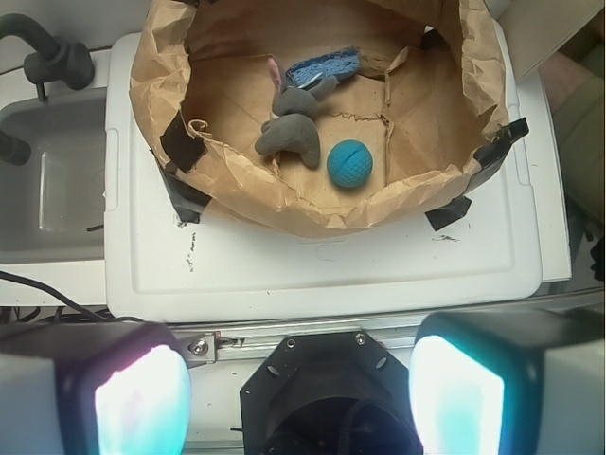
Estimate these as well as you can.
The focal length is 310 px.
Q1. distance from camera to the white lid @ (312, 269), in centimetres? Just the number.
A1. 28.7

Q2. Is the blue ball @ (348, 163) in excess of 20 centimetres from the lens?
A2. Yes

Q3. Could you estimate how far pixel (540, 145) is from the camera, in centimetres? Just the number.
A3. 29.3

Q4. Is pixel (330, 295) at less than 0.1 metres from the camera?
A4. No

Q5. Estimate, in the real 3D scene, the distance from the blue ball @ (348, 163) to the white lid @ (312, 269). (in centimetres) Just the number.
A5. 9.9

